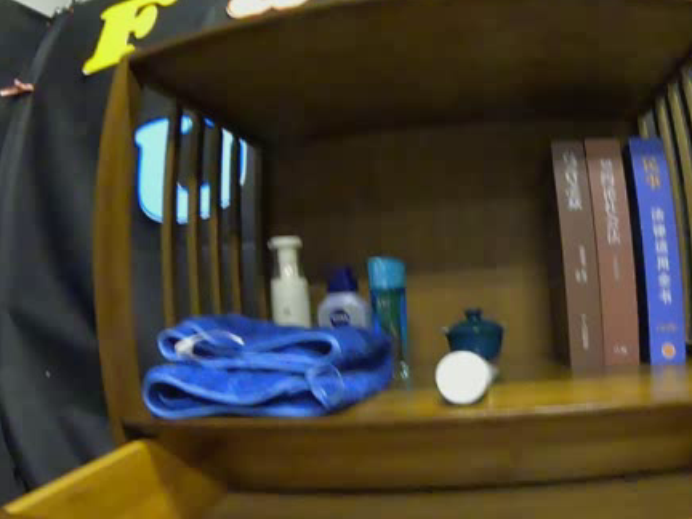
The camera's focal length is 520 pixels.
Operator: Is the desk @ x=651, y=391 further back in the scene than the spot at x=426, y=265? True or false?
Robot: false
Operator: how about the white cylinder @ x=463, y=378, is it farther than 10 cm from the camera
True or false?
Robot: true
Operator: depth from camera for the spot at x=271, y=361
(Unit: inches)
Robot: Close to 15.4 in.
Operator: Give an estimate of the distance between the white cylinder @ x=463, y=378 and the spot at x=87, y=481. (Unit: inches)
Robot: About 11.2 in apart.
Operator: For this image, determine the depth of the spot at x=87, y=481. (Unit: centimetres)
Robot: 30.3 cm from the camera.
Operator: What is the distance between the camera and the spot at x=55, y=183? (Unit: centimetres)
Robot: Roughly 120.4 cm.
